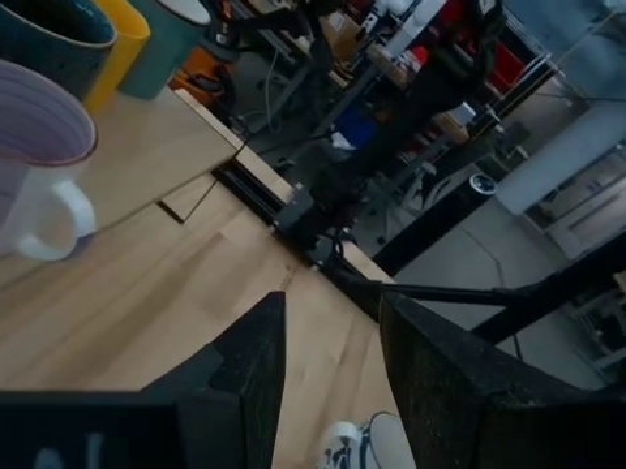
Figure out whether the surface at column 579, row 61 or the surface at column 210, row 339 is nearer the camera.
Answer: The surface at column 210, row 339.
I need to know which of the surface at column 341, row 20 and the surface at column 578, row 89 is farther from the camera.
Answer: The surface at column 578, row 89.
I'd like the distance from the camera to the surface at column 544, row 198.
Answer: 17.3 ft.
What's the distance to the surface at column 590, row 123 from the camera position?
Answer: 15.9 ft.
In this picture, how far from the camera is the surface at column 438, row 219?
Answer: 6.3 ft.
